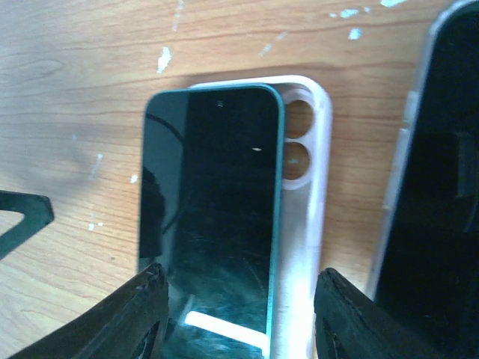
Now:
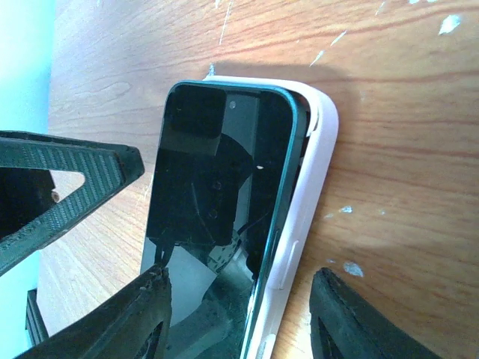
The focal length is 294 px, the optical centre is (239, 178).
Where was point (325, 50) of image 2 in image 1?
[272, 43]
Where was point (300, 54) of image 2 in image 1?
[252, 45]
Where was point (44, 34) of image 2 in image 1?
out of view
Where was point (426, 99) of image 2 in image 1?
[343, 82]
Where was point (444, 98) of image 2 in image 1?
[354, 81]
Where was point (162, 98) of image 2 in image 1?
[108, 78]
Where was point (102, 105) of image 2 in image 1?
[18, 84]
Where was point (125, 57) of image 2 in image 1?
[52, 34]
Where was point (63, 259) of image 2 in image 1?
out of view
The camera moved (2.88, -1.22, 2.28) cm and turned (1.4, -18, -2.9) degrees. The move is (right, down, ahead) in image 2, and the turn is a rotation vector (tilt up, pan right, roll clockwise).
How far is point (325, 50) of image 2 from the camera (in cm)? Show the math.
In image 1: (272, 43)
Lens distortion: small
Corrected for the turn = (272, 43) rotated by (-1.4, 18, 2.9) degrees = (379, 44)
Shift in x = 379 - 325 = 54 px
Pixels from centre = 379 - 239 = 140 px
Depth = (focal length * move right - pixels from centre * move ahead) / shift = (294 * 2.88 - 140 * 2.28) / 54 = (846.72 - 319.2) / 54 = 527.52 / 54 = 9.8 cm
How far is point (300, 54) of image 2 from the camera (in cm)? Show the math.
In image 1: (252, 45)
Lens distortion: small
Corrected for the turn = (252, 45) rotated by (-1.4, 18, 2.9) degrees = (356, 48)
Shift in x = 356 - 300 = 56 px
Pixels from centre = 356 - 239 = 117 px
Depth = (focal length * move right - pixels from centre * move ahead) / shift = (294 * 2.88 - 117 * 2.28) / 56 = (846.72 - 266.76) / 56 = 579.96 / 56 = 10.4 cm
